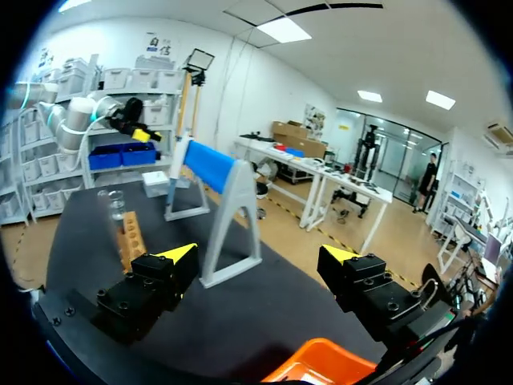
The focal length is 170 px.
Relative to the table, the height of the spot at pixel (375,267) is 280 mm.
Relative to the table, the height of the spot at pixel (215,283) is 0 mm.
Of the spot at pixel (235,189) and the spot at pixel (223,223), the spot at pixel (223,223) is lower.
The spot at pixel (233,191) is 221 mm above the table.
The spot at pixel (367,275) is 276 mm above the table.
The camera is 330 mm above the table.
